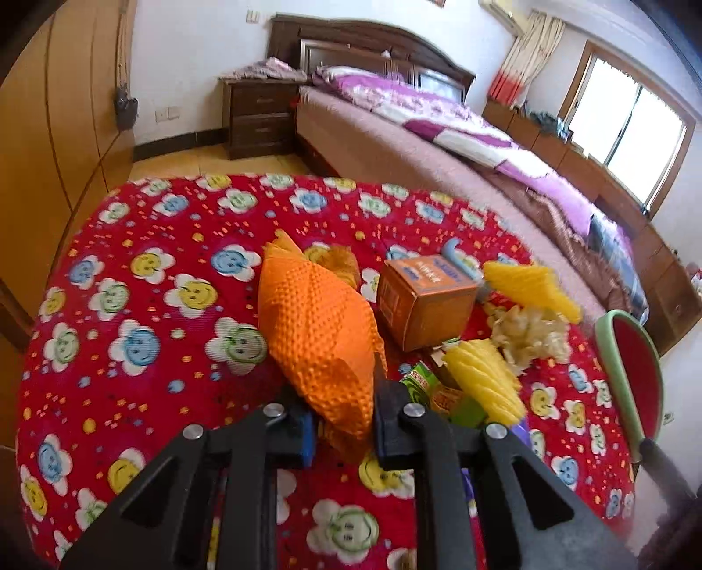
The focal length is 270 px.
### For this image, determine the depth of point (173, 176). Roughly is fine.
1210 mm

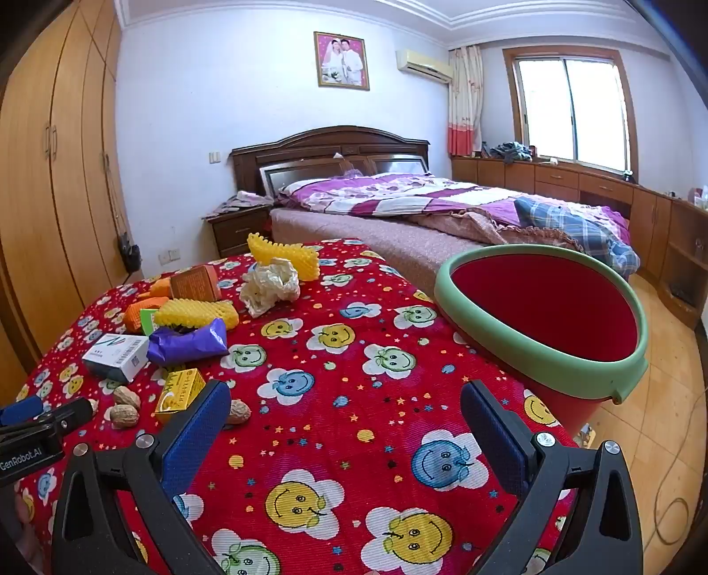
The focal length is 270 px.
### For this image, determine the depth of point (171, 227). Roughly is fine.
1705 mm

